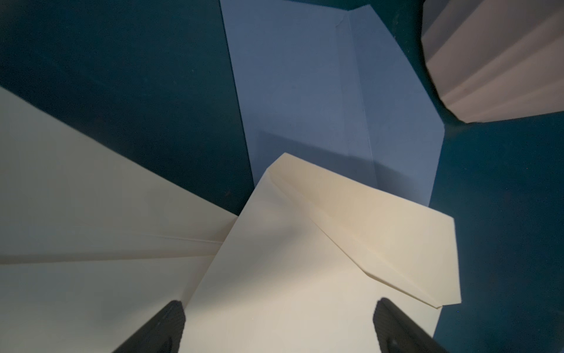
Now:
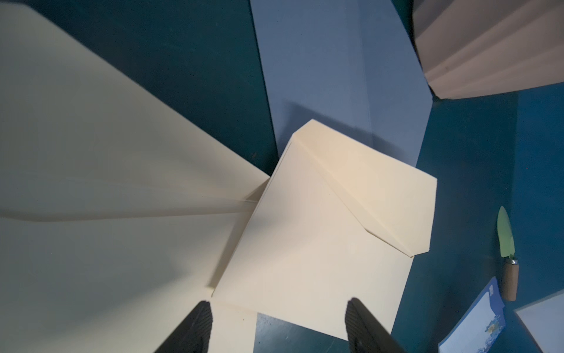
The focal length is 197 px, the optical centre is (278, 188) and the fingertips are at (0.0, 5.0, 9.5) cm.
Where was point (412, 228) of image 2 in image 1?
[433, 275]
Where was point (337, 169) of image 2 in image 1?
[323, 205]
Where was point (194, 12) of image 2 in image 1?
[169, 62]
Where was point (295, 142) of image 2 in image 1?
[269, 177]
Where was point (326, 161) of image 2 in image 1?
[309, 196]
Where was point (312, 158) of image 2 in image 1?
[291, 193]
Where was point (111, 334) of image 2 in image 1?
out of view
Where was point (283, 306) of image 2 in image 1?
out of view
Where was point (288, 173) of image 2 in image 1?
[260, 211]
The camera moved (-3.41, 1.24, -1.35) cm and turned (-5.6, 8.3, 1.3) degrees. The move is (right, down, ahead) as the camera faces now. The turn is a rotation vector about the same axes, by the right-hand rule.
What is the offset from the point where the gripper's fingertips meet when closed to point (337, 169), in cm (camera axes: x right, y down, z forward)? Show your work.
Same point in image 1: (323, 205)
Lens distortion: small
Without the rotation = (323, 205) rotated by (5.6, -8.3, -1.3) degrees = (294, 185)
Shift in x = 294 - 337 = -43 px
Pixels from centre = 294 - 278 = 16 px
Depth = (focal length · move right - pixels from centre · move ahead) / shift = (197 · (-3.41) - 16 · (-1.35)) / (-43) = (-671.77 - (-21.6)) / (-43) = -650.17 / (-43) = 15.1 cm
Right of the camera = (x - centre x) · depth / focal length = (337 - 278) · 15.1 / 197 = 4.5 cm
Down from the camera = (y - centre y) · depth / focal length = (169 - 188) · 15.1 / 197 = -1.5 cm
From the fingertips = (right, down, depth) - fingertips = (4.5, -1.5, 15.1) - (0.0, 5.0, 9.5) = (4.5, -6.5, 5.6) cm
Would closing now pinch that exact spot? no
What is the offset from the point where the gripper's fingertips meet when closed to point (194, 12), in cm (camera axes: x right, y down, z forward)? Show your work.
Same point in image 1: (169, 62)
Lens distortion: small
Without the rotation = (169, 62) rotated by (5.6, -8.3, -1.3) degrees = (114, 21)
Shift in x = 114 - 194 = -80 px
Pixels from centre = 114 - 278 = -164 px
Depth = (focal length · move right - pixels from centre · move ahead) / shift = (197 · (-3.41) - (-164) · (-1.35)) / (-80) = (-671.77 - 221.4) / (-80) = -893.17 / (-80) = 11.2 cm
Right of the camera ≈ -4.8 cm
Down from the camera ≈ -9.4 cm
From the fingertips = (right, down, depth) - fingertips = (-4.8, -9.4, 11.2) - (0.0, 5.0, 9.5) = (-4.8, -14.4, 1.7) cm
Would closing now pinch that exact spot? no
